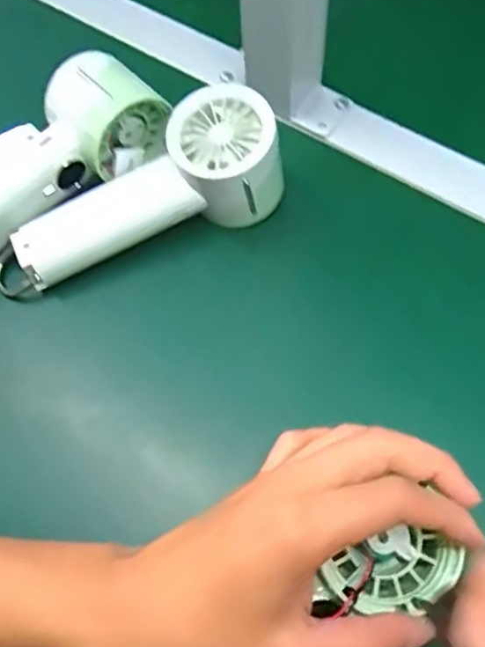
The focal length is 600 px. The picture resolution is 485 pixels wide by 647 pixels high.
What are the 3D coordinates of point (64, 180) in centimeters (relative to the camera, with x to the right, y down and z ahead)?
(-11.0, -8.8, 37.3)

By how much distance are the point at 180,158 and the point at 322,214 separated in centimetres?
9.9

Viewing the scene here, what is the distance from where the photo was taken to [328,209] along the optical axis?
0.390 metres

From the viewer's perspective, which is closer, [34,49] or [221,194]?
[221,194]

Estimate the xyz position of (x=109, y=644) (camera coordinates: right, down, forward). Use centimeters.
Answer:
(-5.2, 12.6, 23.2)

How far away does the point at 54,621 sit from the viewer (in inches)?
9.23

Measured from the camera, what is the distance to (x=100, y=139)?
0.362 metres

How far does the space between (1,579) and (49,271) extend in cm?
18.4

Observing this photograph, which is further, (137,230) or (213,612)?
(137,230)

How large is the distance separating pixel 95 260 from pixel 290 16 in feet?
0.642

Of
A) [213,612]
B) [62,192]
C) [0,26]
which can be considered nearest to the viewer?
[213,612]

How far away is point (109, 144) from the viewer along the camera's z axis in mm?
372

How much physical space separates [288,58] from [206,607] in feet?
1.110

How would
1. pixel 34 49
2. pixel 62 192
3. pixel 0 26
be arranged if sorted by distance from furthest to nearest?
pixel 34 49 > pixel 0 26 > pixel 62 192

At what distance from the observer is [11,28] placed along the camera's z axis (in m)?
0.595

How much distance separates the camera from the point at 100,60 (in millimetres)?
360

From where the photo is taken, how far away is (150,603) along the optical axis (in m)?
0.230

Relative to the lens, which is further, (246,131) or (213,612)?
(246,131)

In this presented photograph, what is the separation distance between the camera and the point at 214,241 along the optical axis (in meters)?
0.387

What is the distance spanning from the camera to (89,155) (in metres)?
0.365

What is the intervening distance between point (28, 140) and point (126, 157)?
0.067 meters

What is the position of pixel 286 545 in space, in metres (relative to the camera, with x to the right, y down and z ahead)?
(0.016, 0.081, 0.219)

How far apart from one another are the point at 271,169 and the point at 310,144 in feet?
0.113
